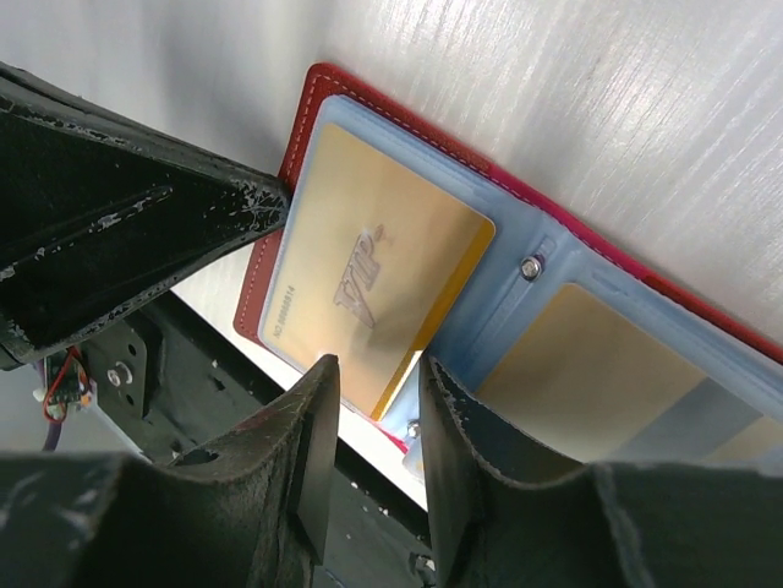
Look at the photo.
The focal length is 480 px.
<question>3 cm wide hole, the gold card at (x=382, y=250) pass or not</question>
<answer>no</answer>
